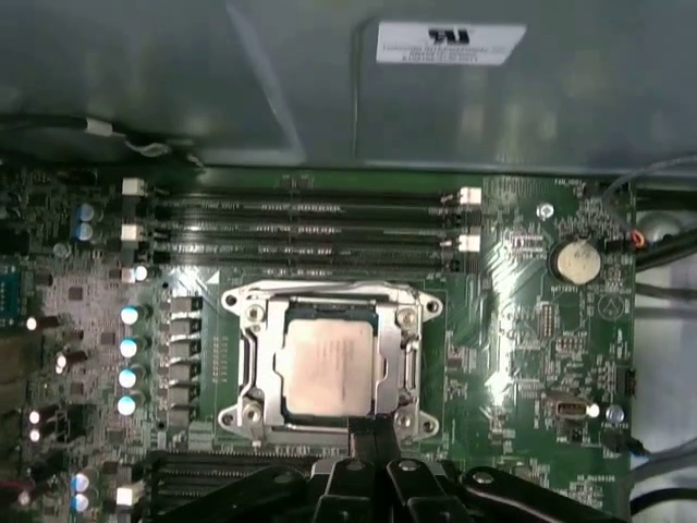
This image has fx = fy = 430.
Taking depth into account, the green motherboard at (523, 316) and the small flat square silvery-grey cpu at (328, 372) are 9 centimeters apart.
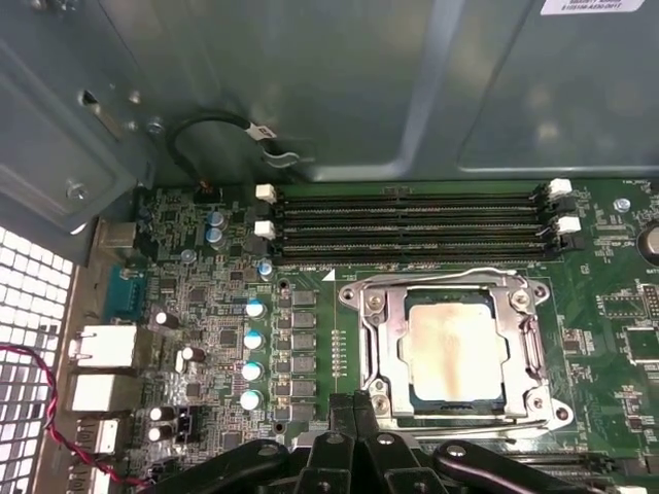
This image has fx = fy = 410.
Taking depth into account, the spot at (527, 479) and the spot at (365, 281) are 12 centimeters apart.
